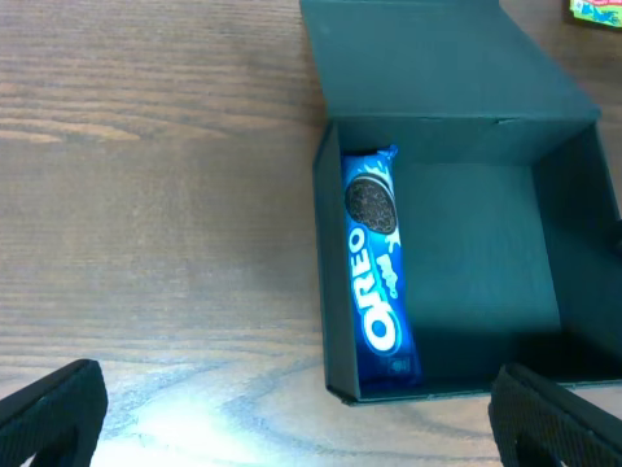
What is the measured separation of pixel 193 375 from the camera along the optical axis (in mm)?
304

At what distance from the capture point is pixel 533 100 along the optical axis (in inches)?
12.00

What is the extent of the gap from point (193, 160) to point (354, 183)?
14.0cm

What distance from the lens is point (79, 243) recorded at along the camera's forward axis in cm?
31.4

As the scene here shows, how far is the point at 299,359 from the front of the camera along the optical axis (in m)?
0.32

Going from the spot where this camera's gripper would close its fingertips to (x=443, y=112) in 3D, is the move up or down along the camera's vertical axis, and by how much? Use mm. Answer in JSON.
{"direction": "up", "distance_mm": 115}

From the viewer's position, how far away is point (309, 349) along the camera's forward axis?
0.32 m

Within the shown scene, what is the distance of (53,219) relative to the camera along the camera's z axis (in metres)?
0.32

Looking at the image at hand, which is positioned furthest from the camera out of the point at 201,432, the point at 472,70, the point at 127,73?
the point at 127,73

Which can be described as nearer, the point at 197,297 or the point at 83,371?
the point at 83,371

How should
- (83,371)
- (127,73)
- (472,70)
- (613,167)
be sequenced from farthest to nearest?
(613,167)
(127,73)
(472,70)
(83,371)

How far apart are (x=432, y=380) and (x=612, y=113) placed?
12.50 inches

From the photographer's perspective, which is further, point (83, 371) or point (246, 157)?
point (246, 157)

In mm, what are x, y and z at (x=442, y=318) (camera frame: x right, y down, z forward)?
(102, 66, 333)

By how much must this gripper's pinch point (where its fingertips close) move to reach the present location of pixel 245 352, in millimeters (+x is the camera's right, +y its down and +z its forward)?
(-44, 55, 218)

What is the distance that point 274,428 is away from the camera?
0.994 feet

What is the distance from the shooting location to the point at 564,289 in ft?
1.11

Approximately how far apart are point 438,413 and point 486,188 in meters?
0.19

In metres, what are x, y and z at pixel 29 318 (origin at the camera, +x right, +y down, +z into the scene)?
(-0.206, 0.062, 0.297)

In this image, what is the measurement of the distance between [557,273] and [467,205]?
0.291 feet

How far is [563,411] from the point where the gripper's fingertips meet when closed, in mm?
53

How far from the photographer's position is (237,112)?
1.176ft

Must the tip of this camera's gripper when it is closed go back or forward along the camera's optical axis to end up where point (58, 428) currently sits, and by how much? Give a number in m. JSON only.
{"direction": "back", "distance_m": 0.019}

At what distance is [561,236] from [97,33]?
1.394 ft

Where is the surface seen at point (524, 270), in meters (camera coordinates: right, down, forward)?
(0.175, 0.030, 0.351)

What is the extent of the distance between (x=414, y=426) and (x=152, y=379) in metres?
0.20
